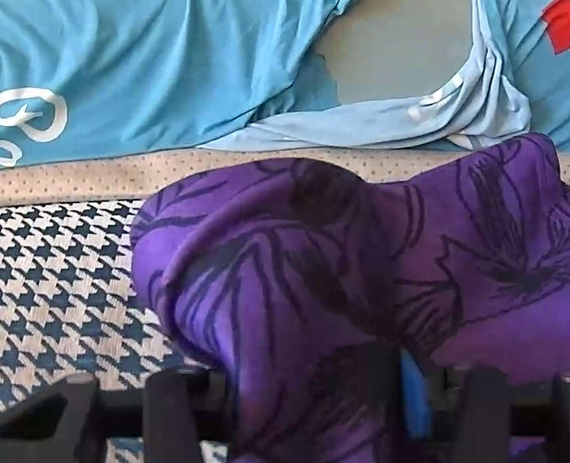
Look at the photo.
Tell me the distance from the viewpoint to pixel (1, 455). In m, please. 0.06 m
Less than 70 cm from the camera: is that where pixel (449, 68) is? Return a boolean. true
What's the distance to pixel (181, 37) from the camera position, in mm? 350 mm
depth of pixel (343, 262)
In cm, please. 14 cm
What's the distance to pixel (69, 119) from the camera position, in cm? 37 cm
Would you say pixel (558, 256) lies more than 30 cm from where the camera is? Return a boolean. false
